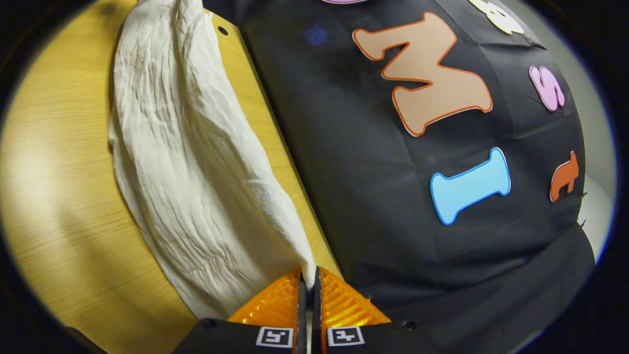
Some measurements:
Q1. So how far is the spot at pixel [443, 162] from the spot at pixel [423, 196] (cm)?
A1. 13 centimeters

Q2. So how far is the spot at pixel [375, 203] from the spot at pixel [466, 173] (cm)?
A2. 30 centimeters

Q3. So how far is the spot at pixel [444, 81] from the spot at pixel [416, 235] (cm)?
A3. 51 centimeters

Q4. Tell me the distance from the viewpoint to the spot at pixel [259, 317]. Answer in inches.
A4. 3 inches

